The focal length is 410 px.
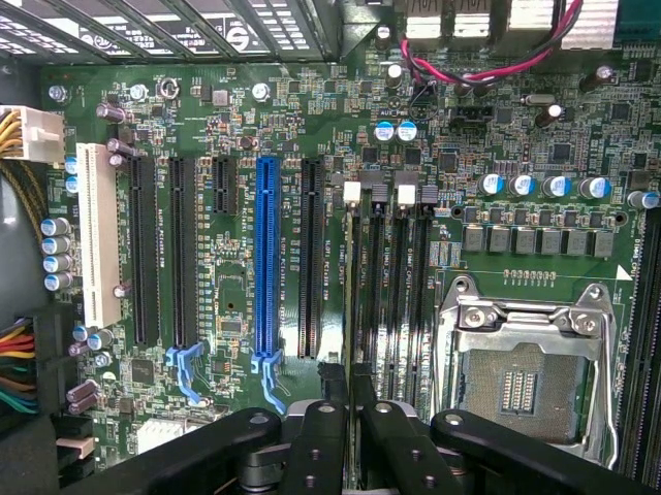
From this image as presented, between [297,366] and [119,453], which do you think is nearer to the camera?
[297,366]

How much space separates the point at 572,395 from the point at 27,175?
0.899 ft

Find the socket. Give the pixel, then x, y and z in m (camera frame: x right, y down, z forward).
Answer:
(523,382), at (0.087, 0.059, 0.182)

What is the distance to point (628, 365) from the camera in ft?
0.582

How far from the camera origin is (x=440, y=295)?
7.25 inches

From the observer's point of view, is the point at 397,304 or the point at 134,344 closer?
the point at 397,304

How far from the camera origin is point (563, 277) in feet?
0.579

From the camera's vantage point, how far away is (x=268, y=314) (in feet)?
0.624

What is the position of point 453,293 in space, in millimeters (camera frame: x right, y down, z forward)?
(56, 18, 182)

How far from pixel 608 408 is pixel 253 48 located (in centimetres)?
21.9

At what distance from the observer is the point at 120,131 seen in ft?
0.634

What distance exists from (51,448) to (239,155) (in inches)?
6.50

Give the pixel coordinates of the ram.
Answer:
[348,308]

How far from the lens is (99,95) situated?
0.192 meters

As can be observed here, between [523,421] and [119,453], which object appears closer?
[523,421]

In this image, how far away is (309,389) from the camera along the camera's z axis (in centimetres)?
19.8

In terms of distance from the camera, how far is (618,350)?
0.581 ft

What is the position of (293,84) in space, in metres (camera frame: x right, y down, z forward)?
(-0.016, -0.075, 0.181)

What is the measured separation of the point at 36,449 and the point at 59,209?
113mm
